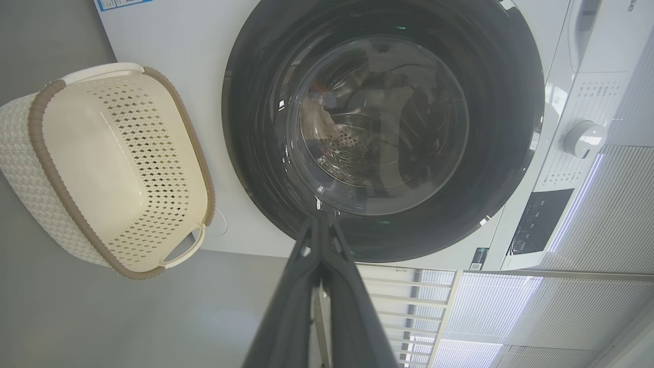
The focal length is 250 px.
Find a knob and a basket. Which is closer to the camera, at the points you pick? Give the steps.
Knob: at (584, 141), depth ≈ 32.0 cm
Basket: at (103, 165), depth ≈ 40.8 cm
Depths: 32.0 < 40.8
Answer: knob
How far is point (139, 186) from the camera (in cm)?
47.2
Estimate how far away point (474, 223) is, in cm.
38.5
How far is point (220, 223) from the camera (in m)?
0.550
